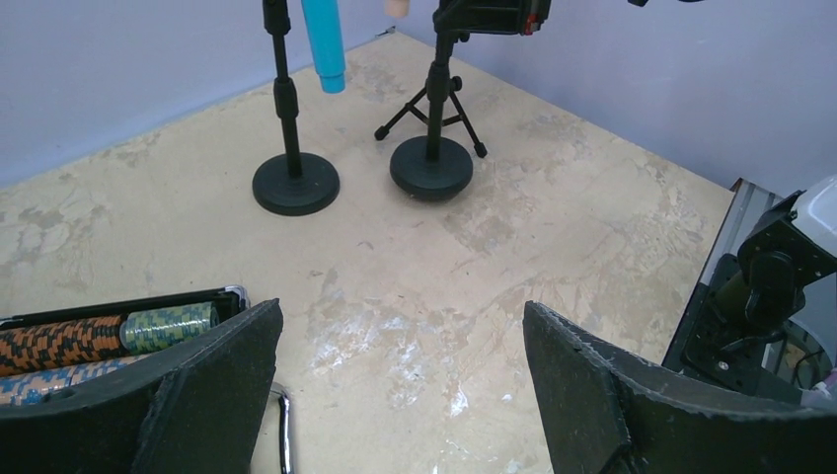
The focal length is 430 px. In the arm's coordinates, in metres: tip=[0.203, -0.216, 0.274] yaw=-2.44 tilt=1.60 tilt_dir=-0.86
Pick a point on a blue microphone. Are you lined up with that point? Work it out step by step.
Blue microphone: pixel (315, 22)
Going straight down, the gripper lands: below the picture
Gap right in the picture ≈ -0.090 m
Gap up in the picture ≈ 0.325 m
Picture right, in the arm's axes = (cos(yaw), sin(yaw)) = (cos(-2.44), sin(-2.44)) = (-0.764, -0.645)
Picture up, in the arm's axes = (-sin(yaw), cos(yaw)) = (0.645, -0.764)
Move = gap right * picture right + gap up * picture up = -0.090 * (-0.764, -0.645) + 0.325 * (0.645, -0.764) = (0.278, -0.190) m
New position = tip + move = (0.203, -0.216) + (0.278, -0.190) = (0.481, -0.406) m
Distance to move = sqrt(0.278^2 + (-0.190)^2) = 0.337 m
Lined up (within 0.02 m)? 0.337 >= 0.02, so no
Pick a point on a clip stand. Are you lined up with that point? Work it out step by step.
Clip stand: pixel (294, 180)
Going straight down, the gripper lands: below the picture
Gap right in the picture ≈ -0.135 m
Gap up in the picture ≈ 0.342 m
Picture right, in the arm's axes = (cos(yaw), sin(yaw)) = (cos(-2.44), sin(-2.44)) = (-0.764, -0.645)
Picture up, in the arm's axes = (-sin(yaw), cos(yaw)) = (0.645, -0.764)
Move = gap right * picture right + gap up * picture up = -0.135 * (-0.764, -0.645) + 0.342 * (0.645, -0.764) = (0.324, -0.174) m
New position = tip + move = (0.203, -0.216) + (0.324, -0.174) = (0.527, -0.390) m
Distance to move = sqrt(0.324^2 + (-0.174)^2) = 0.368 m
Lined up (within 0.02 m)? 0.368 >= 0.02, so no
